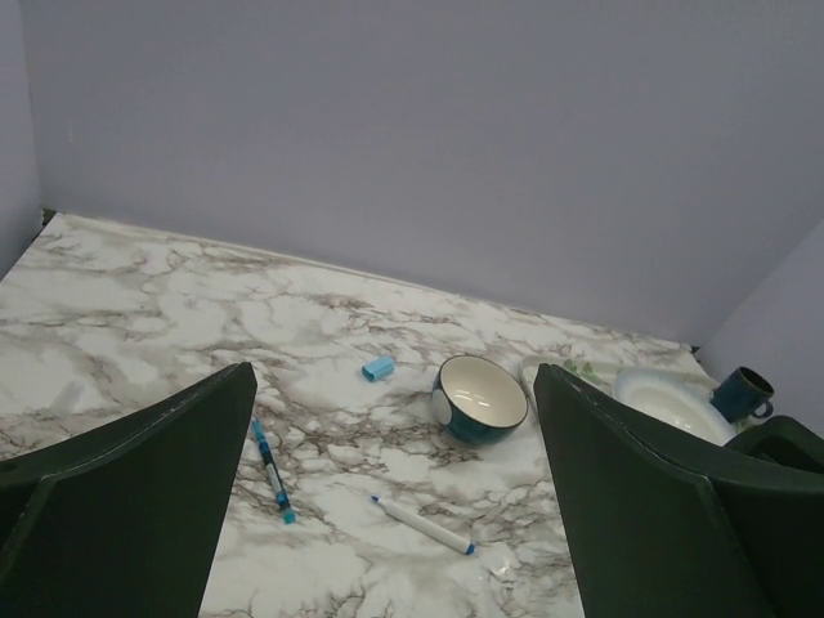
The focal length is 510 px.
Would a small pan to the right move the blue pen at [281, 498] closer to the edge of the picture?
yes
If the white pen at [413, 520] shifted slightly left in the frame, would the horizontal distance between the white pen at [413, 520] and the blue pen at [281, 498] shrink?
yes
